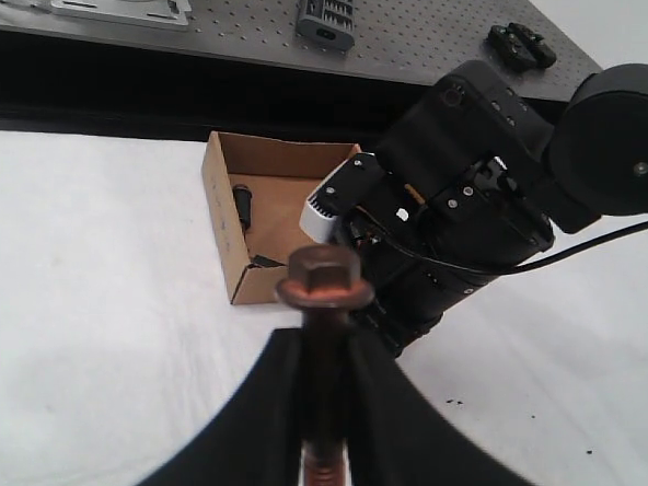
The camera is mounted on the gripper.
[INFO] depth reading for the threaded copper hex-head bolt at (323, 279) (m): 0.107
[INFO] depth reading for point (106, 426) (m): 0.332
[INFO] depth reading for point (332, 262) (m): 0.107
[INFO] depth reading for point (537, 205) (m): 0.266
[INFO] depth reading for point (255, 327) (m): 0.413
